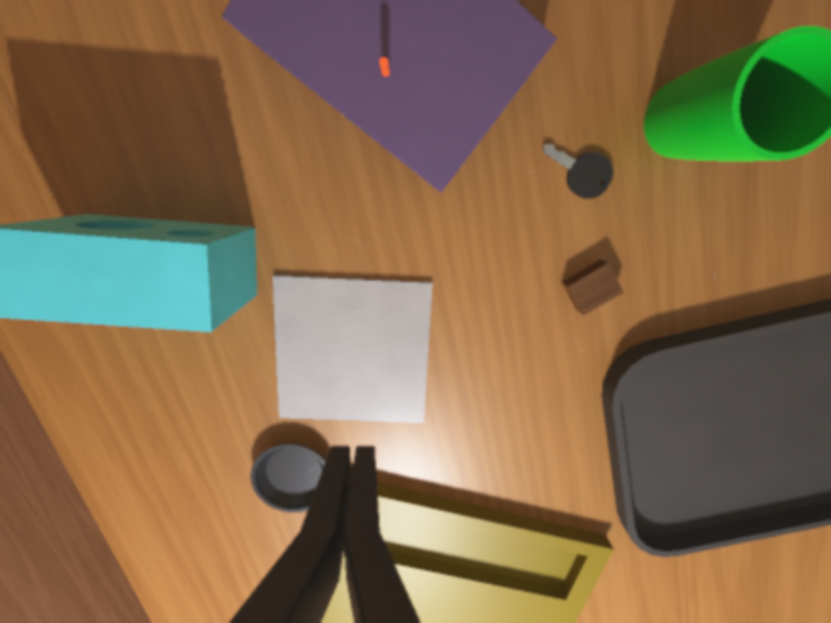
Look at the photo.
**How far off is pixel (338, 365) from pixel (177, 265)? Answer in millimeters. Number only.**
127

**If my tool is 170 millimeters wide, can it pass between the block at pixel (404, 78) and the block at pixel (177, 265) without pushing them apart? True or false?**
false

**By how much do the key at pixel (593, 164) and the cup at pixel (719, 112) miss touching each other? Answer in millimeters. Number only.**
25

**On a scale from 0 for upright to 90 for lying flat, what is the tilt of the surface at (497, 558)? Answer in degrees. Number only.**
90

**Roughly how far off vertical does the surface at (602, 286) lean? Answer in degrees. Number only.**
90

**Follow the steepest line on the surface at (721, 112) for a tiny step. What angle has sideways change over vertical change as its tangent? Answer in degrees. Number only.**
0

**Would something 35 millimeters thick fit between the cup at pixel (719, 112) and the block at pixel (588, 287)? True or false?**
true

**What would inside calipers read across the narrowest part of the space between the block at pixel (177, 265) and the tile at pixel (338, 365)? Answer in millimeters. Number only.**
11

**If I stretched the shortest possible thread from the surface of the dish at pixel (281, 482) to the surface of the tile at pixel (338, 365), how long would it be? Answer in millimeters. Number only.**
18

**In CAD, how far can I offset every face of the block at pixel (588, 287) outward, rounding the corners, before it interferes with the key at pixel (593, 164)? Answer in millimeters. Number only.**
41

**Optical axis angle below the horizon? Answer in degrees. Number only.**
73

